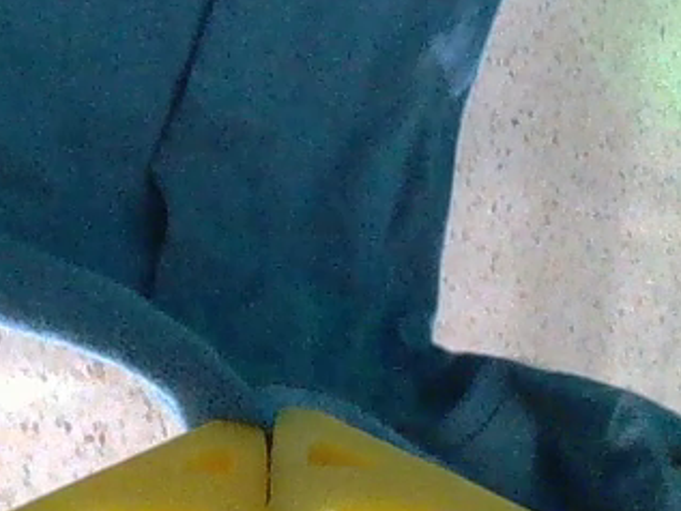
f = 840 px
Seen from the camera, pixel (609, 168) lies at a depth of 391 millimetres.
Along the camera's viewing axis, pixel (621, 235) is 420 millimetres out.
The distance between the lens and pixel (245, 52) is 225 millimetres.
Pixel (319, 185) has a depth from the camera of 257 millimetres.
